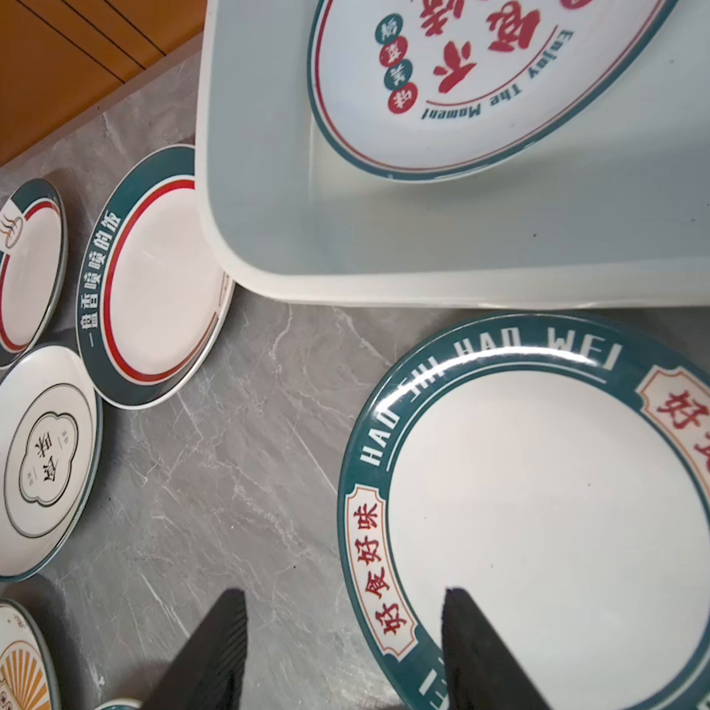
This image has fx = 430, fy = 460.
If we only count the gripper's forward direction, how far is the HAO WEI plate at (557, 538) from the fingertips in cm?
7.2 cm
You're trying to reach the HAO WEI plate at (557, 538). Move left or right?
Right
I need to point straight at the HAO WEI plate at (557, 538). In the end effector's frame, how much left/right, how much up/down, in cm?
Right by 9.6 cm, then down by 5.9 cm
